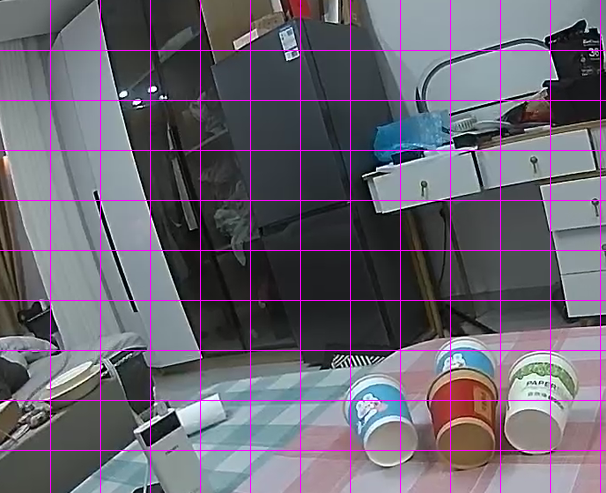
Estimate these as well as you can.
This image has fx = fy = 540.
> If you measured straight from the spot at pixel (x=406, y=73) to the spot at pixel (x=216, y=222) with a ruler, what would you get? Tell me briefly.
Looks like 3.9 ft.
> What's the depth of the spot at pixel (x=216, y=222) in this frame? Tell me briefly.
Close to 9.2 ft.
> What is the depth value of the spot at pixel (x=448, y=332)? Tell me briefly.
7.4 ft, roughly.
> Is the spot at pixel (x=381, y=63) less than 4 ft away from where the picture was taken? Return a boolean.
false
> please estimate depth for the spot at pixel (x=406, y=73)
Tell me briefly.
Estimated at 8.0 ft.
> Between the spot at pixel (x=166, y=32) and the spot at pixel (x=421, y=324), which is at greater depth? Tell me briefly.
The spot at pixel (x=166, y=32), I'd say.
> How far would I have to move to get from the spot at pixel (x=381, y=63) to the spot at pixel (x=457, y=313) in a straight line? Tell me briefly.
Best guess: 4.1 ft.
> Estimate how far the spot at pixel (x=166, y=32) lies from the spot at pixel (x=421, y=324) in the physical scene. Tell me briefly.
That's roughly 6.7 ft.
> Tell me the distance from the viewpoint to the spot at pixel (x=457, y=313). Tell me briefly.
About 7.7 ft from the camera.
